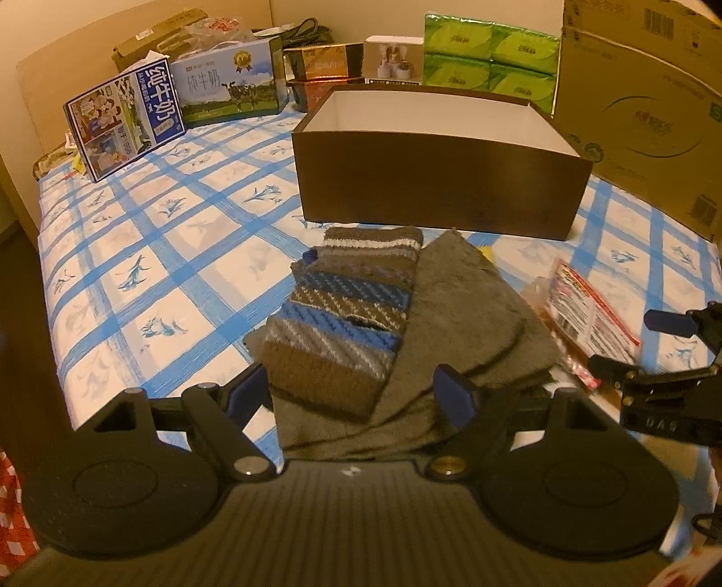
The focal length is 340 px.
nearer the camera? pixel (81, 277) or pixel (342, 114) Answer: pixel (81, 277)
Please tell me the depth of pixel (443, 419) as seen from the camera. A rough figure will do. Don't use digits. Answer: one hundred seventy-nine millimetres
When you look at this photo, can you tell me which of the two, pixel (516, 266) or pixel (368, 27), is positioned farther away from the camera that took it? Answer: pixel (368, 27)
